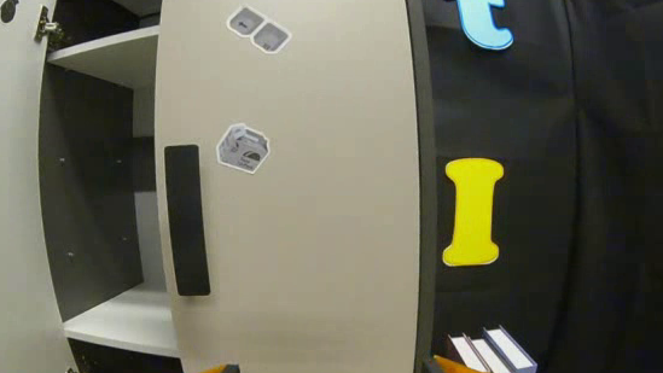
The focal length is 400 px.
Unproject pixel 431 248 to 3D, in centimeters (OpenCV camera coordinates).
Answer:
(10.0, 6.9, 37.3)

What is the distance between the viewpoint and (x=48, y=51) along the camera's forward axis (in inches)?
16.70

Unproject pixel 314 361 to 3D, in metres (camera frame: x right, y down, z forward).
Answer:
(-0.017, 0.215, 0.381)

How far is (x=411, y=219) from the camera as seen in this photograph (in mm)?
372

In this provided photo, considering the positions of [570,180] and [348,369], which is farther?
[570,180]

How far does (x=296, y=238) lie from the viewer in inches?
14.63

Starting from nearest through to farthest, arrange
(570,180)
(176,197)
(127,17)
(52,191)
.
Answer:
(176,197), (52,191), (127,17), (570,180)

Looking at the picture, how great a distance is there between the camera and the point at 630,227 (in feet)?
2.45

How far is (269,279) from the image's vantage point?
37.4 cm

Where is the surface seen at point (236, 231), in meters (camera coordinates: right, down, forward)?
(-0.094, 0.050, 0.370)

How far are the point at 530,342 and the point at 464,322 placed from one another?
0.25 m

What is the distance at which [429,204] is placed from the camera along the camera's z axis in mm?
370

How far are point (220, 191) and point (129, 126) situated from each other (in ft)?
1.52

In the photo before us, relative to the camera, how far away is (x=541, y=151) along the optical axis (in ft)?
3.07

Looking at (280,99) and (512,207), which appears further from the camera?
(512,207)

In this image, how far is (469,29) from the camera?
0.94 meters

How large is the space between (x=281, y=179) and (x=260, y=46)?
0.15 meters

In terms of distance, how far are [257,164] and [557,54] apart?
3.351 feet

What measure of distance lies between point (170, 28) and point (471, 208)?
2.733 ft

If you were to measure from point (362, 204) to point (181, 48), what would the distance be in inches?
10.18

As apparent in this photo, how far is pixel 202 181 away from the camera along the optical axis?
365mm

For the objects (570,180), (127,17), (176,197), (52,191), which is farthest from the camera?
(570,180)

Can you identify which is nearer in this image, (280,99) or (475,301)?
(280,99)
